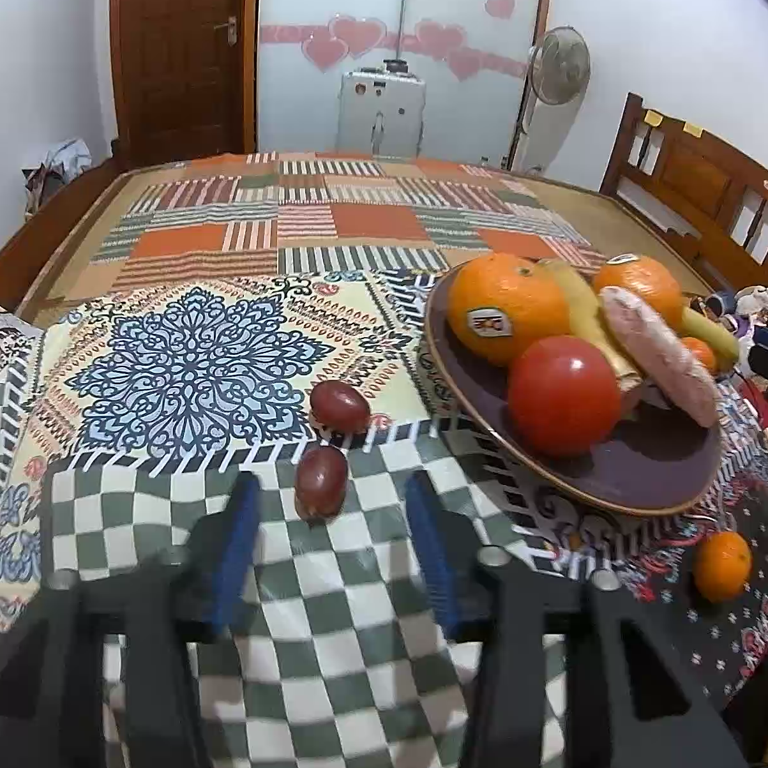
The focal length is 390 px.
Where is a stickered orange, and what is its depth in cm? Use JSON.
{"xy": [507, 309], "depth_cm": 15.6}
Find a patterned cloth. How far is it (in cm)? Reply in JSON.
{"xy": [335, 641], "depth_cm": 10.8}
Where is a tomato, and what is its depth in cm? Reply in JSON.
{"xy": [565, 395], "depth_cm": 12.6}
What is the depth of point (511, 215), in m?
0.864
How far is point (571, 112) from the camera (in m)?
1.338
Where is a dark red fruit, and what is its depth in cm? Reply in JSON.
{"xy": [320, 481], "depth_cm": 13.8}
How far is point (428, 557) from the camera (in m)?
0.086
